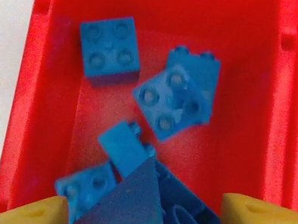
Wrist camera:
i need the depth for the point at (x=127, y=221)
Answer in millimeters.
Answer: 73 mm
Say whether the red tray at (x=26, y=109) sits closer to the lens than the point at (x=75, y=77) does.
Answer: Yes
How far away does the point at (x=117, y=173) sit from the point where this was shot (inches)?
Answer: 7 in
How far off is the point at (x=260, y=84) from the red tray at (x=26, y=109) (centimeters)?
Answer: 11 cm
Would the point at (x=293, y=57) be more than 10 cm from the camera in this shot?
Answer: Yes
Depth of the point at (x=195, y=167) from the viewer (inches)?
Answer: 8 in
